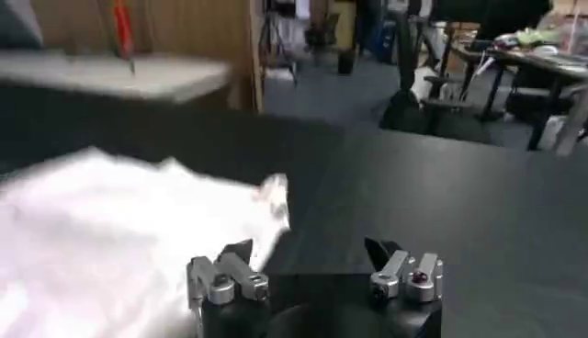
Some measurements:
How far does the camera sit from the point at (242, 22)?
About 1354 millimetres from the camera.
Find the real distance, not the image one, between the point at (481, 291) and the point at (253, 216).
Roughly 212 millimetres.
What's the distance to the point at (441, 186) from the camera position?
Estimated at 387 millimetres.
Let me know the depth of the point at (512, 303).
Estimated at 232 millimetres.
camera to the point at (296, 84) distance pls
I'd estimate 4384 millimetres.
Work out how far the point at (546, 291) is from the camera's viewpoint.
244 millimetres or so.
How far does the point at (253, 216) lie from the point of view of this shot?
That's 306 millimetres.
